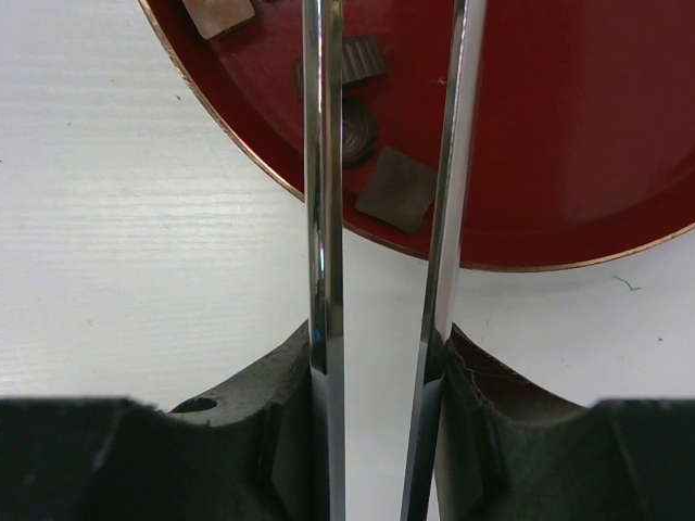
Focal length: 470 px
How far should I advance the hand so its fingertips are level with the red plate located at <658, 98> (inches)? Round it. Around 4 inches forward.
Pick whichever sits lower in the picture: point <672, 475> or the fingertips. Point <672, 475> is lower in the picture.
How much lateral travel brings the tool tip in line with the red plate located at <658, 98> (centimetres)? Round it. Something like 12 centimetres right.
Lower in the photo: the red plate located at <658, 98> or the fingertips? In the photo, the fingertips appear lower than the red plate located at <658, 98>.
